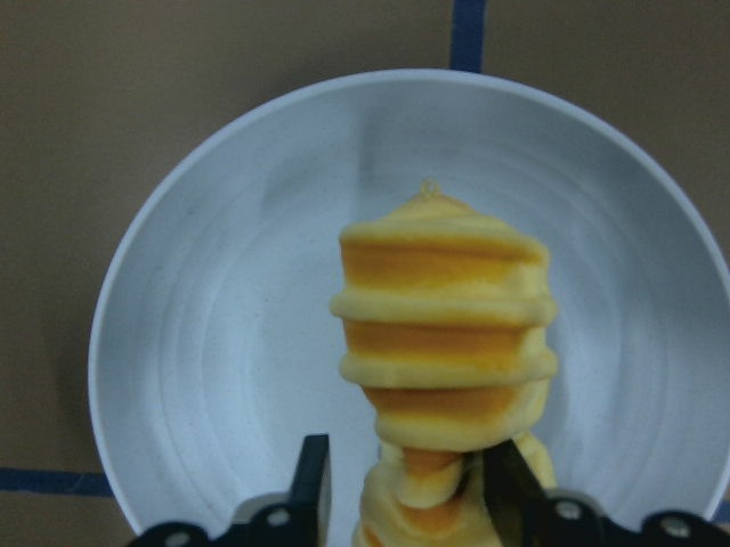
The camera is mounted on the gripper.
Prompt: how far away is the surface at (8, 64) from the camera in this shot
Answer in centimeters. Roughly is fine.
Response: The estimated depth of the surface at (8, 64) from the camera is 17 centimeters.

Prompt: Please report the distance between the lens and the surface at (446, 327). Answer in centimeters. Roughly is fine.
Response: Looking through the camera, the surface at (446, 327) is about 13 centimeters away.

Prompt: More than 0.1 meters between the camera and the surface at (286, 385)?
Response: yes

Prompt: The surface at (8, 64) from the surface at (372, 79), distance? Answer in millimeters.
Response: The surface at (8, 64) and the surface at (372, 79) are 125 millimeters apart.

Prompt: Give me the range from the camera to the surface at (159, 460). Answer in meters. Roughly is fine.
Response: The surface at (159, 460) is at a depth of 0.18 meters.

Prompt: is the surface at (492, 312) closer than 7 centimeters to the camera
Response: no

